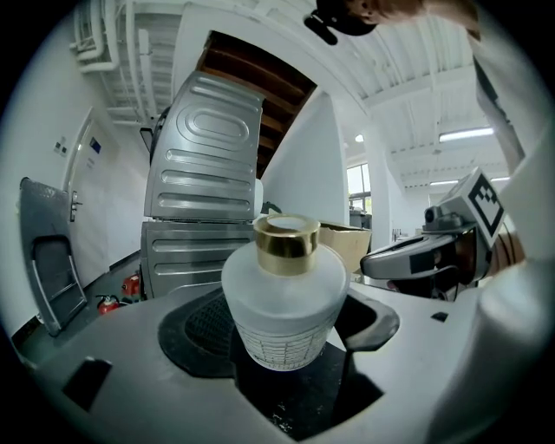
Find which of the spot at (x=300, y=142) and the point at (x=284, y=295) lies farther from the camera. Use a full sentence.
For the spot at (x=300, y=142) versus the point at (x=284, y=295), the deeper object is the spot at (x=300, y=142).
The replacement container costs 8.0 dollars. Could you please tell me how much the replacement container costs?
The replacement container costs 8.0 dollars.
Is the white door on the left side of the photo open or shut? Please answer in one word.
Shut
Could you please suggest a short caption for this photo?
White container with gold neck in a workshop
What's the depth of the spot at (x=203, y=161) in this frame? Use a full sentence.
Measured from the camera, the spot at (x=203, y=161) is 47 cm away.
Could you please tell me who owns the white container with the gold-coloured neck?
I'm sorry, but the photo doesn't show who owns the container.
From this vantage point, how far off is the spot at (x=336, y=169)? Use a full sentence.
The range from the camera to the spot at (x=336, y=169) is 110 cm.
